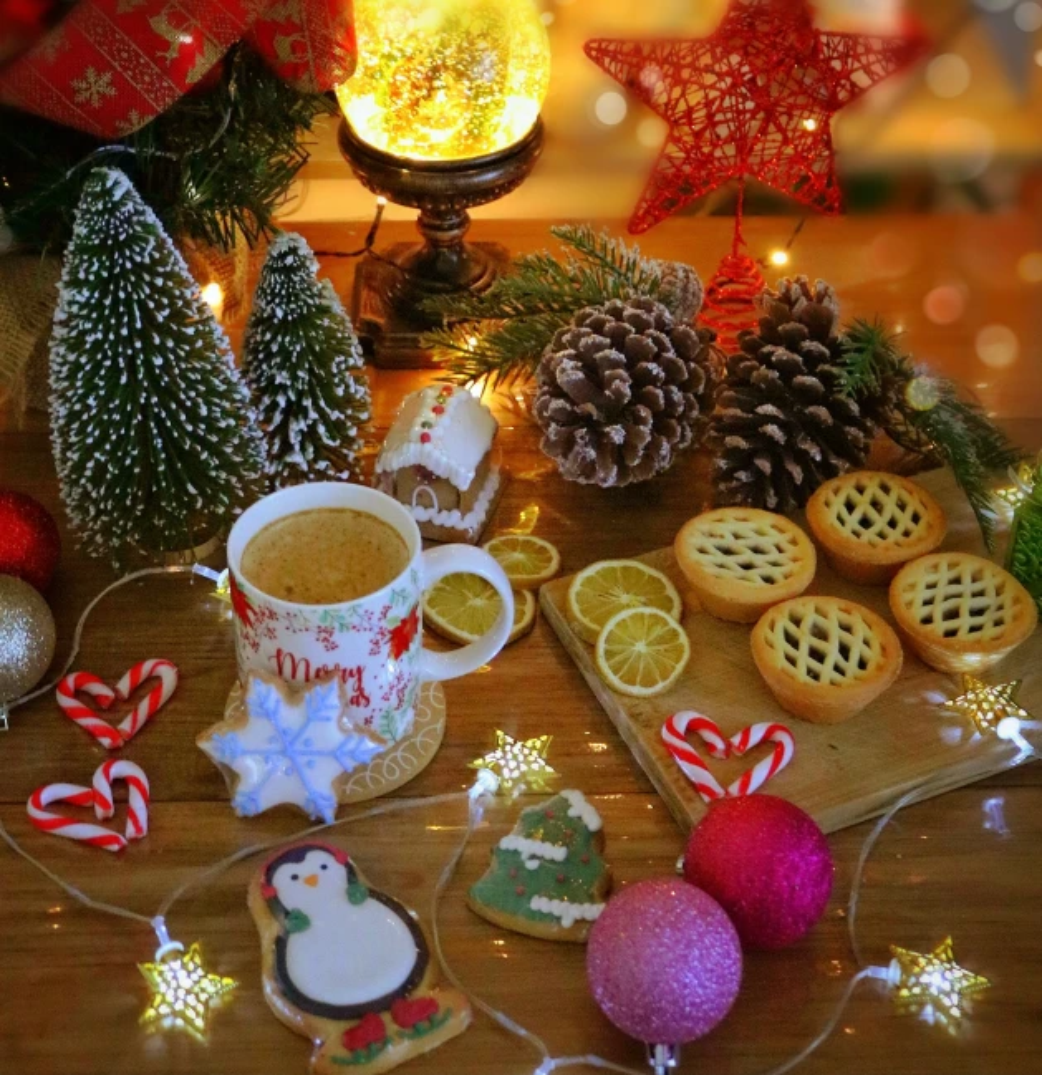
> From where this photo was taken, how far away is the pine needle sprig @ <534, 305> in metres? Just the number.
0.977
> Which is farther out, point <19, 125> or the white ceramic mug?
point <19, 125>
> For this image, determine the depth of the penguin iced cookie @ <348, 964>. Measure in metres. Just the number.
0.724
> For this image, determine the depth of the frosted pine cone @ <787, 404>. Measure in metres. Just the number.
0.907
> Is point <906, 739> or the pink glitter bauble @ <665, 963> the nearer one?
pink glitter bauble @ <665, 963>
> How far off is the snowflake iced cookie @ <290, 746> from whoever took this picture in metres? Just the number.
0.769
